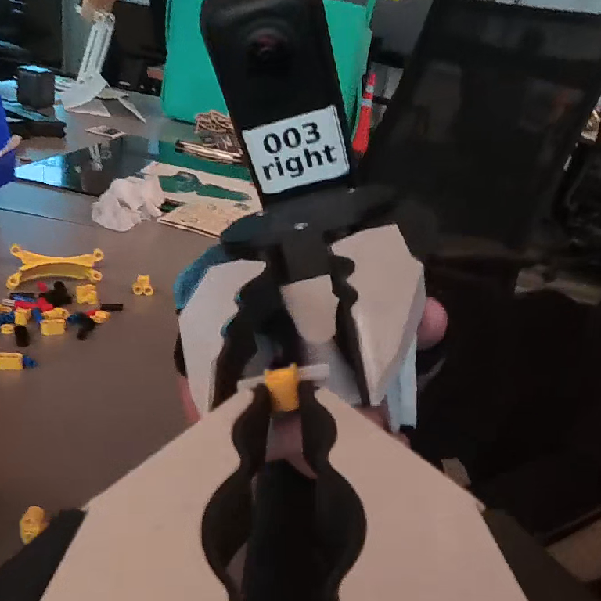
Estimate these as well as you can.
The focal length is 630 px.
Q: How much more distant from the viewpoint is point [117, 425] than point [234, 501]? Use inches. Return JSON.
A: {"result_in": 9.7}
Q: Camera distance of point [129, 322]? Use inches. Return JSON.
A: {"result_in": 18.4}
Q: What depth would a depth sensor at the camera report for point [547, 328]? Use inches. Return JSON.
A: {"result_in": 14.3}
